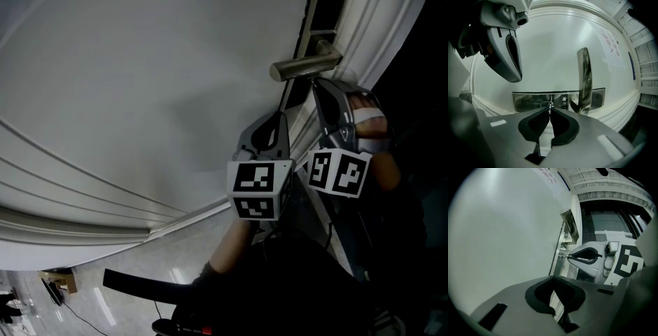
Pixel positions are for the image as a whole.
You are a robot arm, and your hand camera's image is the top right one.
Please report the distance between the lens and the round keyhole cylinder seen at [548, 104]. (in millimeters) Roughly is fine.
132mm
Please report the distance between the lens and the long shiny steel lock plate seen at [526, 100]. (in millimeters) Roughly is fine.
137mm
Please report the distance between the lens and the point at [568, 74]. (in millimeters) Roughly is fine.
143mm
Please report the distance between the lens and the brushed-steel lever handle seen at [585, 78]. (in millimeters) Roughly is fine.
77mm
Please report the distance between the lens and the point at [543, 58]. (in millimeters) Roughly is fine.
146mm
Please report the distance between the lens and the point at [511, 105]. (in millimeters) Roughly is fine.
149mm
